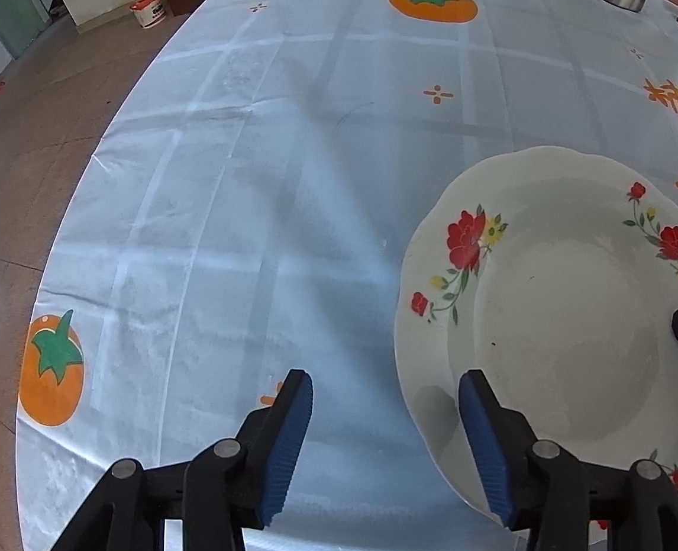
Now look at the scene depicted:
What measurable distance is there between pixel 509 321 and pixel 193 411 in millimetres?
159

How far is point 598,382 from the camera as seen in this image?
0.133m

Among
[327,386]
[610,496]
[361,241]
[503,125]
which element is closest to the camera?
[610,496]

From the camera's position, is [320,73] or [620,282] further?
[320,73]

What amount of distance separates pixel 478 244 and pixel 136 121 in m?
0.289

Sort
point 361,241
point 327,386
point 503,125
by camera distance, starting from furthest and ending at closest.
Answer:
point 503,125, point 361,241, point 327,386

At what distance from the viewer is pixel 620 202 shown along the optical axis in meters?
0.141

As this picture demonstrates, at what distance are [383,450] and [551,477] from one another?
0.330 feet

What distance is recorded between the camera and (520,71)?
0.229m

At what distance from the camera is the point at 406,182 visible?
0.198 metres

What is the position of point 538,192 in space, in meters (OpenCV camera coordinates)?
(0.092, -0.040, 0.149)

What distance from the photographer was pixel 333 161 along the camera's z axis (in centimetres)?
21.0

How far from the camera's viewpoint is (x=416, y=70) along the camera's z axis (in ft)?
0.775

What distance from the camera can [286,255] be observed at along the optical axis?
0.624 ft

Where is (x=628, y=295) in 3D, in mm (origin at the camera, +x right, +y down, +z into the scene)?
(145, 9, 141)

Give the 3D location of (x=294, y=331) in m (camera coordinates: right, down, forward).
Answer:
(-0.022, 0.027, 0.175)

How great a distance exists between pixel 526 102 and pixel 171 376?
0.287 m

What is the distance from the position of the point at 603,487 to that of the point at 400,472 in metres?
0.102

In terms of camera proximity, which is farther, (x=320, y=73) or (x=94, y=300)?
(x=320, y=73)

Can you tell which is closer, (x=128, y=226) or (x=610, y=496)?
(x=610, y=496)

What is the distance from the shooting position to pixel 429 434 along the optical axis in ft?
0.360

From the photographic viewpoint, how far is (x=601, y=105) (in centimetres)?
21.1

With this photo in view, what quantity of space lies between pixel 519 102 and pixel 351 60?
0.131 metres
